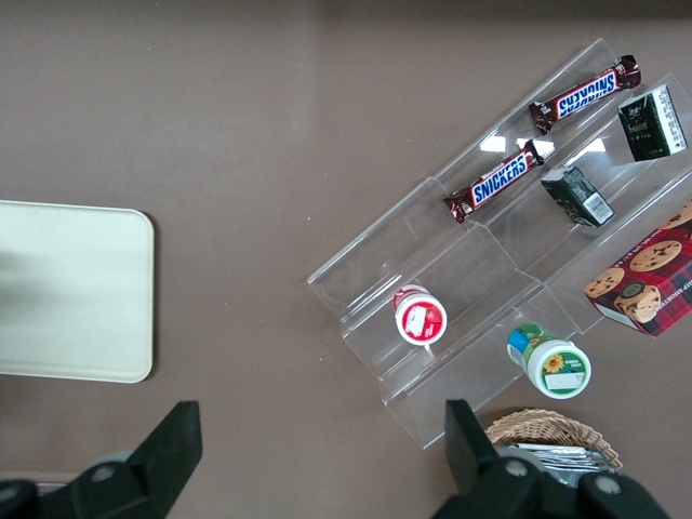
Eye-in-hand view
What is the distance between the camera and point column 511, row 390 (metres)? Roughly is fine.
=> about 0.62 m
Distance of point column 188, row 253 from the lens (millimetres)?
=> about 619 mm
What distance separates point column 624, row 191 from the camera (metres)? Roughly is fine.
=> about 0.58 m
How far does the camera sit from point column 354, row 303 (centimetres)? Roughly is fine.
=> about 61 cm
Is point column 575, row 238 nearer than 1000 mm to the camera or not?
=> yes
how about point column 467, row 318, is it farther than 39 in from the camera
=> no
